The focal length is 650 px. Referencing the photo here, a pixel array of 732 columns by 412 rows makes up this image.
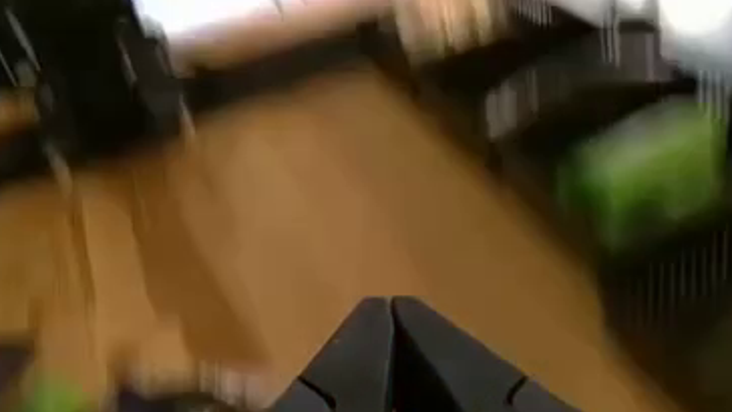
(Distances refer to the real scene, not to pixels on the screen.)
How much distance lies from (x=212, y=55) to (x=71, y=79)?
0.154m

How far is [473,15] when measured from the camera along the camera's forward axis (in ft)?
1.712

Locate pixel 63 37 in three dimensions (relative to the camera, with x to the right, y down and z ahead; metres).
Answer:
(-0.227, -0.127, 0.478)

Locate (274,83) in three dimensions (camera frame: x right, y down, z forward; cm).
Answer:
(-8.2, -11.0, 58.1)

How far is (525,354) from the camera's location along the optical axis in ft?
1.105

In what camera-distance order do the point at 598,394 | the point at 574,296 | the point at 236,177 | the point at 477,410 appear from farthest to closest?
the point at 236,177 → the point at 574,296 → the point at 598,394 → the point at 477,410

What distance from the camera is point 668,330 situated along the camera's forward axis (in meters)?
0.333

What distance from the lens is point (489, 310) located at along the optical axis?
36.2 centimetres

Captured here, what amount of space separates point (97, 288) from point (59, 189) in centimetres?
13.5

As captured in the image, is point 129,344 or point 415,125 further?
point 415,125

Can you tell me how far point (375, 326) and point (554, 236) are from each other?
325mm

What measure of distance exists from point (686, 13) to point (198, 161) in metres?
2.327

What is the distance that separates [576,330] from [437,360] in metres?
0.286

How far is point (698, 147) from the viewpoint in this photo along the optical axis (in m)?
0.376

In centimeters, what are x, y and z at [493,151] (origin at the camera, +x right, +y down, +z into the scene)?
(7.8, -3.4, 40.7)

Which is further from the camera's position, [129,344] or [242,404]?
[129,344]

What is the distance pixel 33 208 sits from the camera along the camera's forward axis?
49.3 centimetres

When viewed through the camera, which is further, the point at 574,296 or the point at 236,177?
the point at 236,177

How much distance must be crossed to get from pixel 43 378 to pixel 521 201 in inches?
11.52

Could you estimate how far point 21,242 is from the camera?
462mm

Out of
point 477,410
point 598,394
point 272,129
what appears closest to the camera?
point 477,410

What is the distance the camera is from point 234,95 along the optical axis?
22.47 inches

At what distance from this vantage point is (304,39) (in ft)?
2.034
